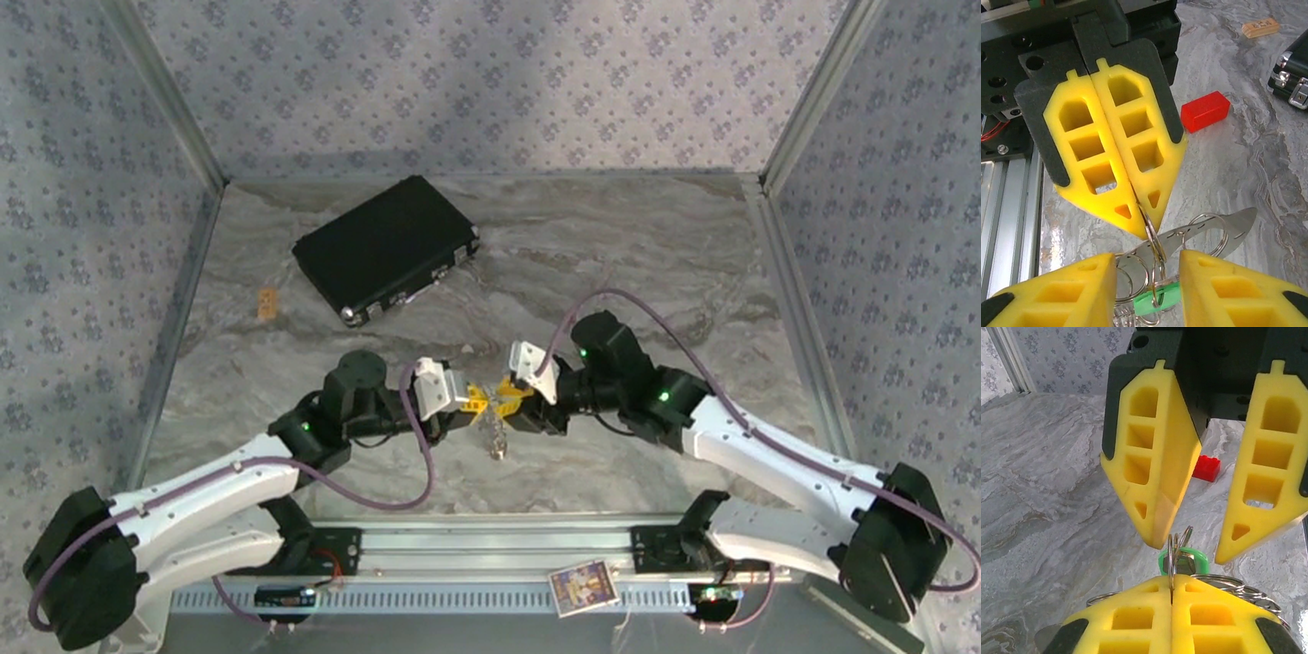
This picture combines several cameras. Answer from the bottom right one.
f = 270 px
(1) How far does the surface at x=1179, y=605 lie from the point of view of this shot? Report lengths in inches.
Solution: 3 in
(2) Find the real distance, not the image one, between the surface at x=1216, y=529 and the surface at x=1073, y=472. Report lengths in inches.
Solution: 10 in
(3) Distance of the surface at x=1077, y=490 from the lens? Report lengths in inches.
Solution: 16 in
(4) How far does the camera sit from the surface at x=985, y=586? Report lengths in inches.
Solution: 12 in
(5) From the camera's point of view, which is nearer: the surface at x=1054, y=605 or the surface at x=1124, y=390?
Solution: the surface at x=1124, y=390
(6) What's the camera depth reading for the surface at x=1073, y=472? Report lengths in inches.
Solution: 18 in
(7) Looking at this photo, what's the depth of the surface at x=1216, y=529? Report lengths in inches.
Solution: 13 in
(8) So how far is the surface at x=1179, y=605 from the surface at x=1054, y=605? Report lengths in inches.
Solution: 10 in
